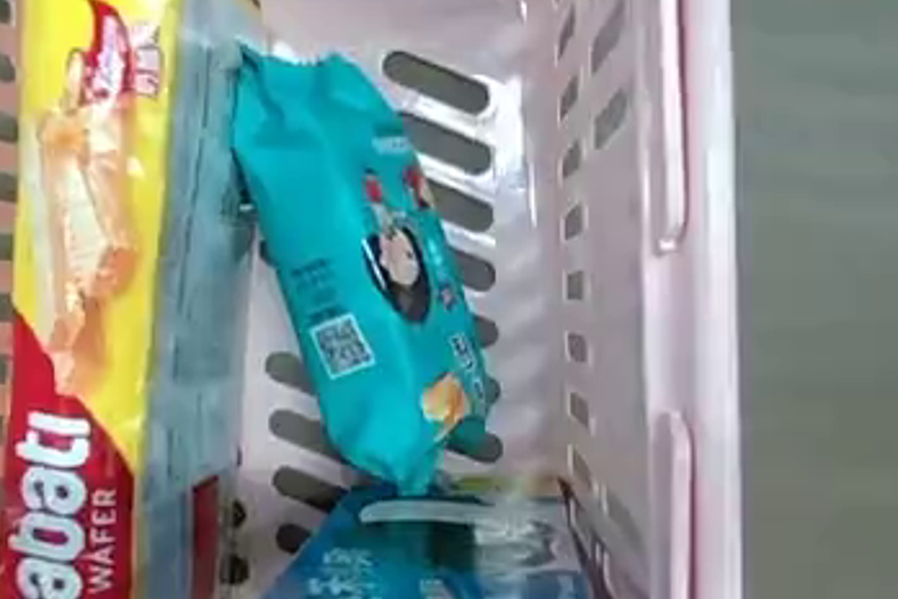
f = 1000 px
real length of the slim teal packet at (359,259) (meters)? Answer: 0.119 metres, roughly.
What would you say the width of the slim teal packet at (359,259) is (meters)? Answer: Close to 0.049 metres.
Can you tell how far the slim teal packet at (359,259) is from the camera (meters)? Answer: I'd say 0.264 metres.
